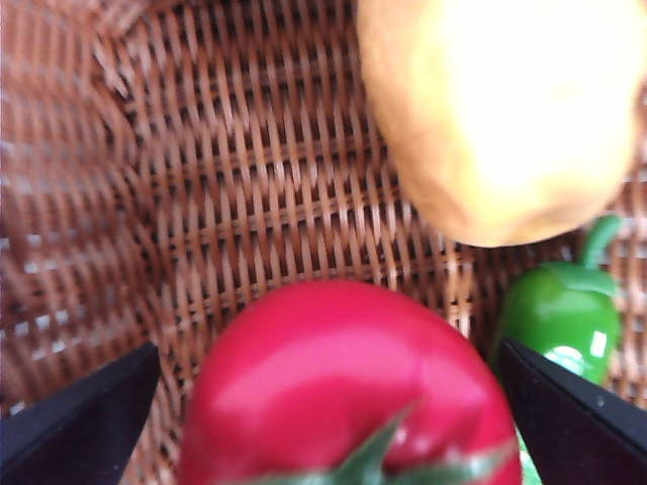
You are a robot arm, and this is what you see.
Question: Relative to the camera, is the spot at x=136, y=418 nearer than the spot at x=287, y=111?
[1] Yes
[2] No
Answer: 1

Question: What's the camera depth reading for the orange-yellow fruit @ x=501, y=112?
[1] 96 millimeters
[2] 48 millimeters
Answer: 1

Question: Judging by depth only, is the tomato @ x=349, y=389 nearer to the viewer than the small green pepper @ x=561, y=318?
[1] Yes
[2] No
Answer: 1

Question: what depth is the spot at x=237, y=143 at
[1] 75 millimeters
[2] 106 millimeters
[3] 150 millimeters
Answer: 3

